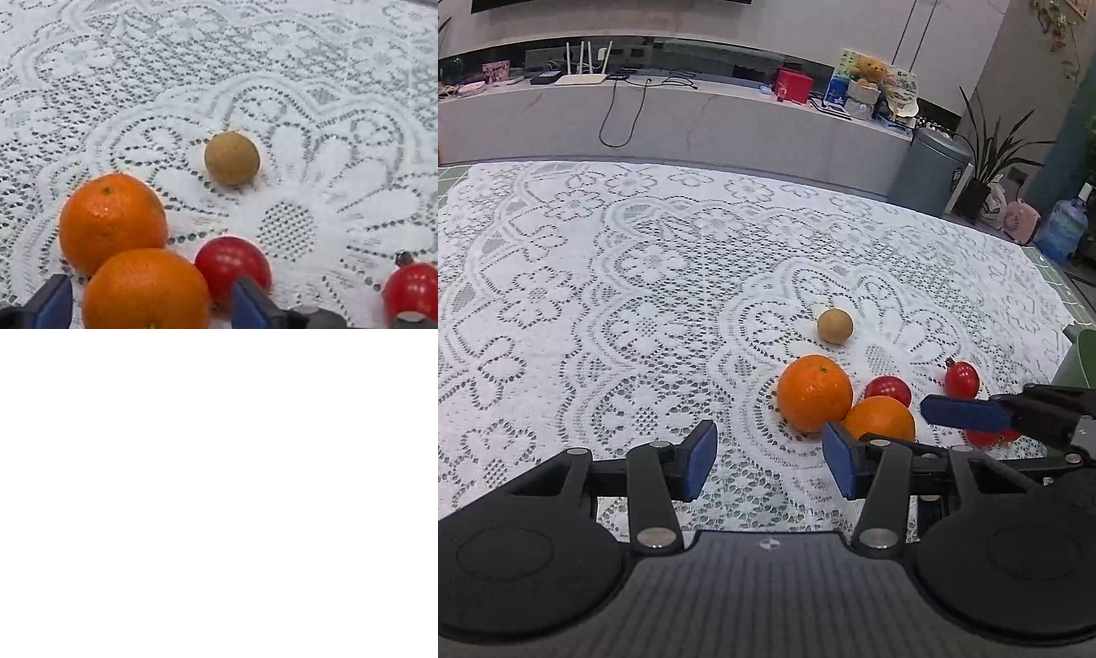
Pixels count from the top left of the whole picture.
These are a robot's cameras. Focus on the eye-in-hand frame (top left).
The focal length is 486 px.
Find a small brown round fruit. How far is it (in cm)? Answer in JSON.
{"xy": [230, 156], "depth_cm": 23.5}
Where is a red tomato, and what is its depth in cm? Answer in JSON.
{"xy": [233, 263], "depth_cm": 18.4}
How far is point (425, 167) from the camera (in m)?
0.246
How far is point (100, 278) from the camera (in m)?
0.170
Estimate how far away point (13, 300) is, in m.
0.206
